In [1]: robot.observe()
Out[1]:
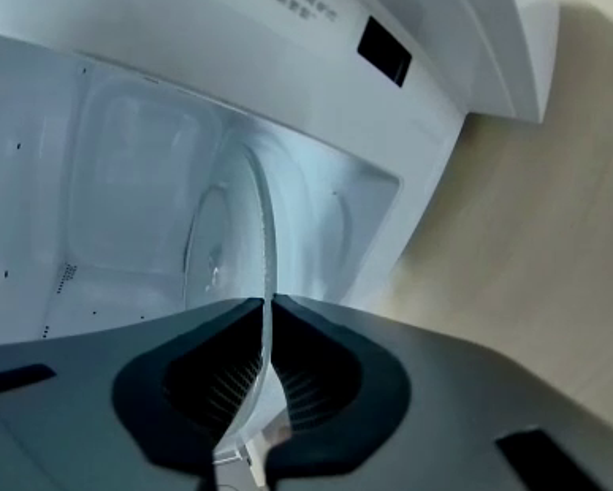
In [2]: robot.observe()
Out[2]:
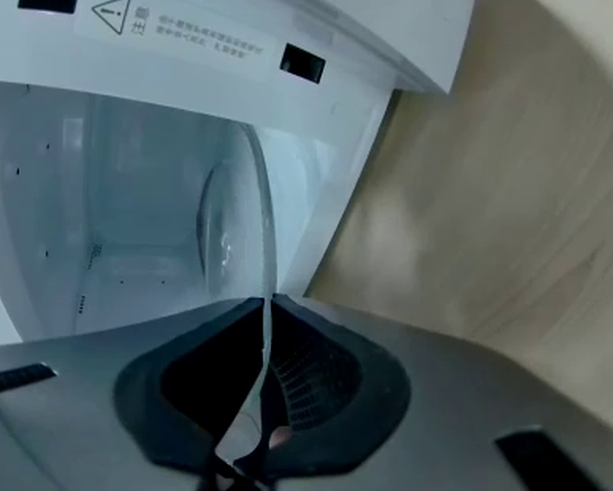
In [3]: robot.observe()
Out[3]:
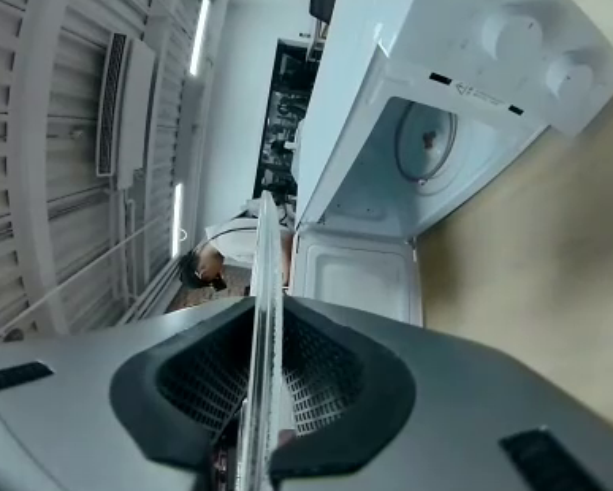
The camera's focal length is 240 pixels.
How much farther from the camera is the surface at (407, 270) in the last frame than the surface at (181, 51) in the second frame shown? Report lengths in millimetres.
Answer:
407 mm
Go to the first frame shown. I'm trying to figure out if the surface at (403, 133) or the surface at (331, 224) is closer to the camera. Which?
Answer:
the surface at (403, 133)
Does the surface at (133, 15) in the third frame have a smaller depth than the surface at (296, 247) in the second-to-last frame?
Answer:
nope
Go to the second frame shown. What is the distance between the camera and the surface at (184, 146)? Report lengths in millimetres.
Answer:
293 mm
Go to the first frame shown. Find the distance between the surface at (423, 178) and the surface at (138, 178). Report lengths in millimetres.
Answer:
300 mm
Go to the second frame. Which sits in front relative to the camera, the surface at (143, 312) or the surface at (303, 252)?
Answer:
the surface at (303, 252)
